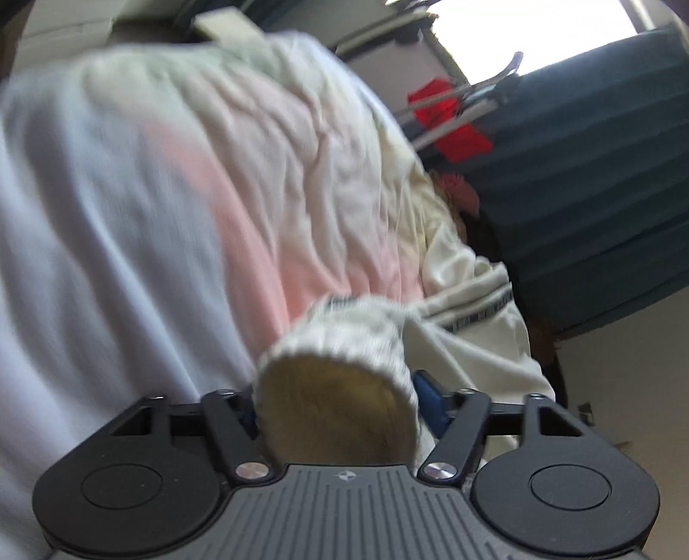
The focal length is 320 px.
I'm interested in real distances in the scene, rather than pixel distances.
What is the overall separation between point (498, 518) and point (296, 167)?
10.49 inches

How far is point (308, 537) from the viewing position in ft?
0.140

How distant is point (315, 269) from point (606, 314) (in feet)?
8.026

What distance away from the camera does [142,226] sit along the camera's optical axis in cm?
12.0

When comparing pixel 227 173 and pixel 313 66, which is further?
pixel 313 66

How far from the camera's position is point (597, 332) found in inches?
73.31

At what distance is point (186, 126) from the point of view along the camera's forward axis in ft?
0.525

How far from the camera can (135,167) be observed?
0.122 m

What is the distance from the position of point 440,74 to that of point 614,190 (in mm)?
1142

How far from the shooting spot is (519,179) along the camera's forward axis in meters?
1.438

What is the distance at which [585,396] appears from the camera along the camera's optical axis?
1.657m

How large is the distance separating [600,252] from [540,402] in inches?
82.50

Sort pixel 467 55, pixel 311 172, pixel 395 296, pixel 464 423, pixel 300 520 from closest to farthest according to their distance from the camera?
pixel 300 520
pixel 464 423
pixel 311 172
pixel 395 296
pixel 467 55

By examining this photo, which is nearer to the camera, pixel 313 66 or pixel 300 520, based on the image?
pixel 300 520

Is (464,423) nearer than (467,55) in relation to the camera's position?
Yes

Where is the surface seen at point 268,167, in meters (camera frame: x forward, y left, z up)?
(0.219, 0.059, 0.097)

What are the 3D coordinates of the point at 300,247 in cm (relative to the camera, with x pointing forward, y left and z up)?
(23.4, 3.6, 3.8)

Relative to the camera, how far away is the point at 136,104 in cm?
13.1

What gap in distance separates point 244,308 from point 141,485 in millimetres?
118

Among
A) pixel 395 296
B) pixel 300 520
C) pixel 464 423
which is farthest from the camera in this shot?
pixel 395 296

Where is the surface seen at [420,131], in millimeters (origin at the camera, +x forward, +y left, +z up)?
(1076, -267, 629)

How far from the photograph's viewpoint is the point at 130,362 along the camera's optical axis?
0.101 metres

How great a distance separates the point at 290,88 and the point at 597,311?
239.7cm
